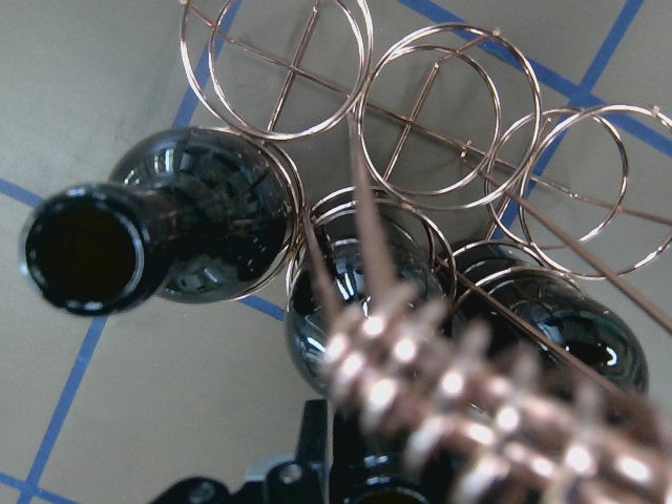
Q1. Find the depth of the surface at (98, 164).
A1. 34.2 cm.

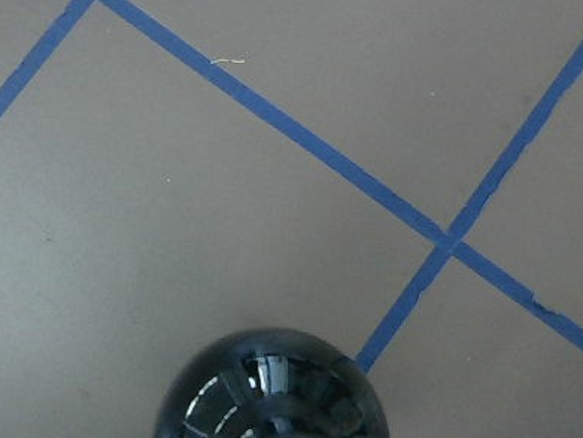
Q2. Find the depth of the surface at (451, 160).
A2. 38.7 cm.

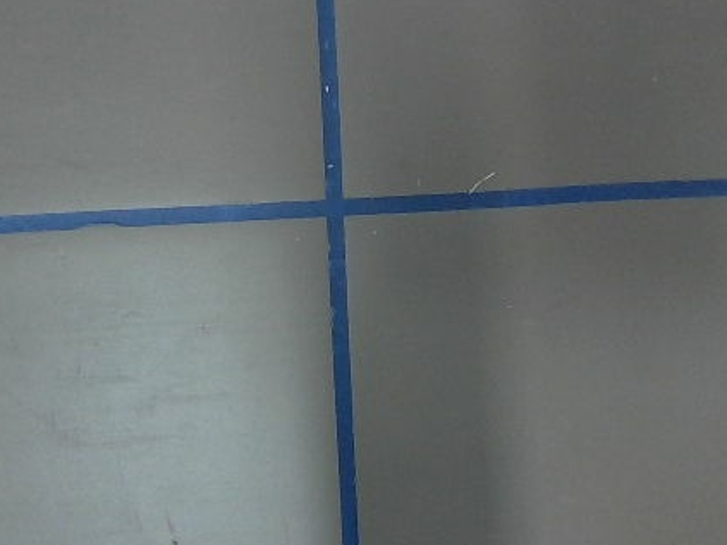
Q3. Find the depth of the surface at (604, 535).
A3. 48.0 cm.

